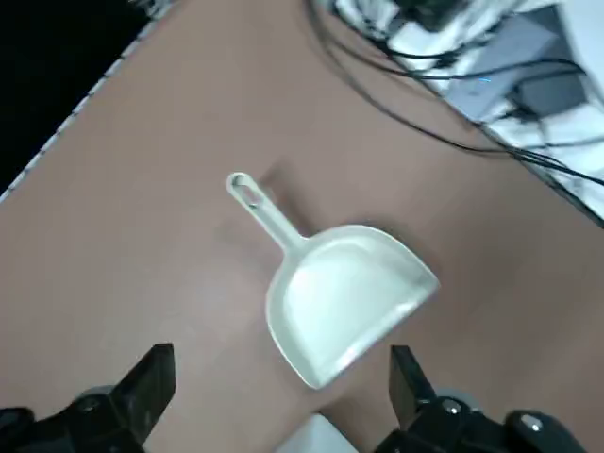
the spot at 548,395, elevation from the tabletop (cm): 0.0
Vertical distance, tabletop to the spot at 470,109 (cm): 1.6
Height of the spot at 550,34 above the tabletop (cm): 6.2
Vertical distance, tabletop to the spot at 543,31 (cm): 6.0
